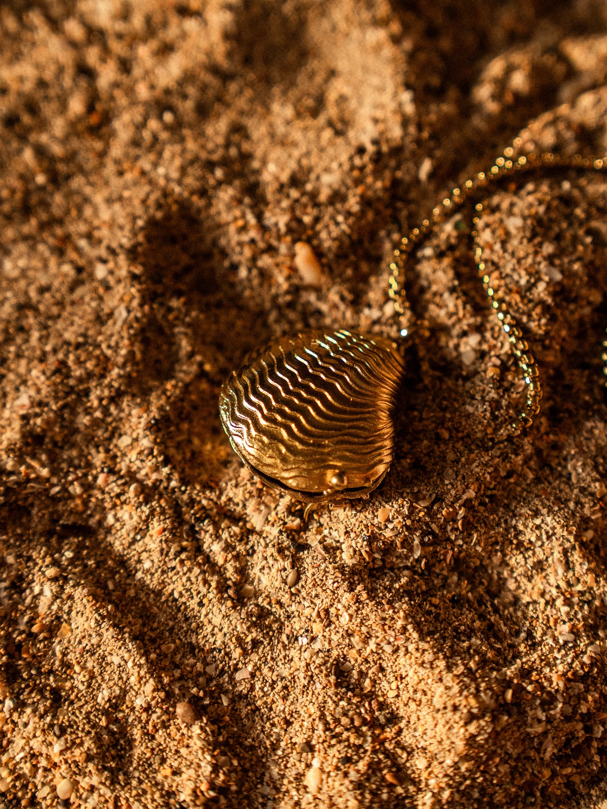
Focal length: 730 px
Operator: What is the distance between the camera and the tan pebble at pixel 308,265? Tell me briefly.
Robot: The tan pebble at pixel 308,265 sits about 10.9cm away.
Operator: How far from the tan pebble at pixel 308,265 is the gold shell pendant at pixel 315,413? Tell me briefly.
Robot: Best guess: 2.6cm.
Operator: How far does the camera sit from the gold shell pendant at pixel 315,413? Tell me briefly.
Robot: It's roughly 9.5cm from the lens.
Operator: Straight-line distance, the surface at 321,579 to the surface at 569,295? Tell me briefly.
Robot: It's about 5.4cm.
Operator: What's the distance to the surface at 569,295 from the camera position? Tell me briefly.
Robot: Maybe 10.5cm.
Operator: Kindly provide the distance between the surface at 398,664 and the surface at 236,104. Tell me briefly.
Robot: Best guess: 8.9cm.
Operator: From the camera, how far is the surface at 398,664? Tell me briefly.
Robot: That's 8.8cm.
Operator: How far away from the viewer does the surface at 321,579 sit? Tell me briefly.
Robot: Estimated at 9.2cm.
